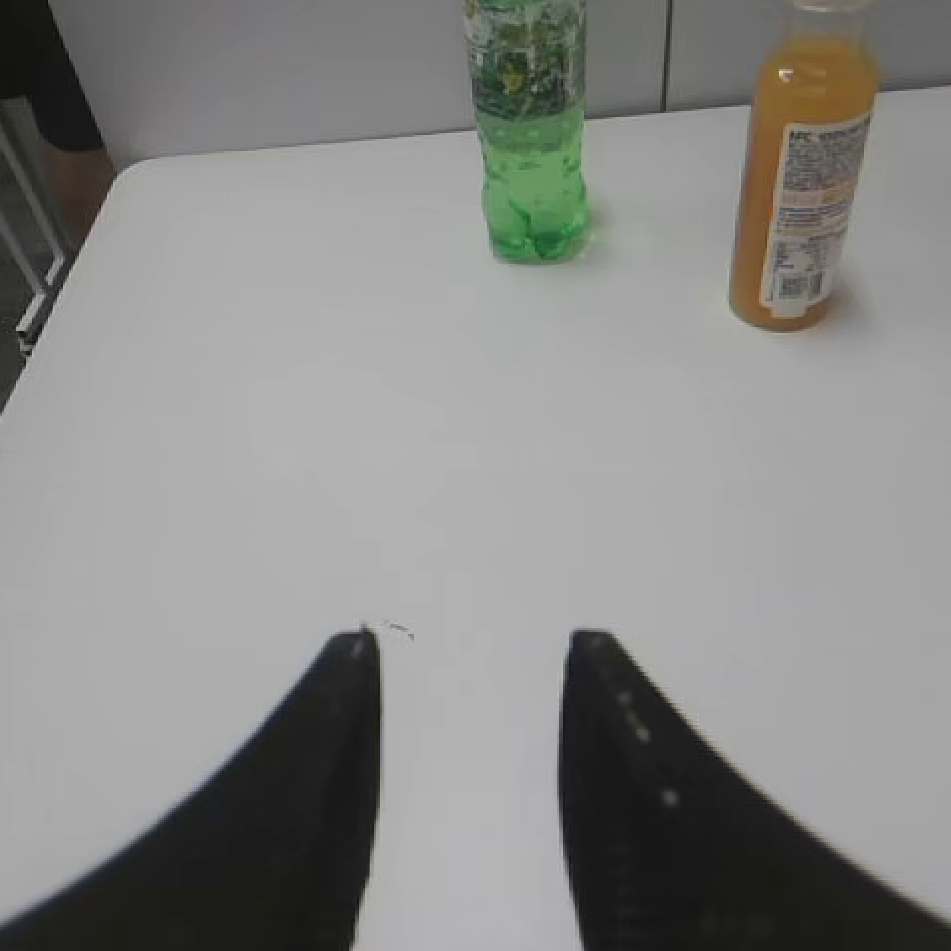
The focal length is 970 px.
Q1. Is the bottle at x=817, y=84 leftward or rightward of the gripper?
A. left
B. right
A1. B

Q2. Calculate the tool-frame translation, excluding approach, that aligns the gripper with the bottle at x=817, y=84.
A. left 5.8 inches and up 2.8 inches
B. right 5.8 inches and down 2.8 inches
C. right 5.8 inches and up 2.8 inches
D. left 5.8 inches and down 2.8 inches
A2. C

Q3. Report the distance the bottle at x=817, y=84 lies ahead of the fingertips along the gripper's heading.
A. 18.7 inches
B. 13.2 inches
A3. B

